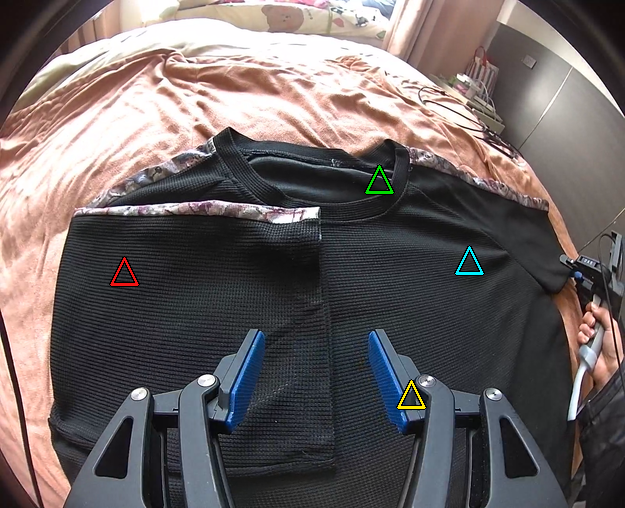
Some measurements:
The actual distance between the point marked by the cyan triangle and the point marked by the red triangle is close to 33 centimetres.
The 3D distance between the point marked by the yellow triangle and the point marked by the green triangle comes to 21 centimetres.
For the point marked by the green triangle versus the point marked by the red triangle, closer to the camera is the point marked by the red triangle.
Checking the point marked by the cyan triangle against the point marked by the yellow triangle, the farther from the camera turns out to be the point marked by the cyan triangle.
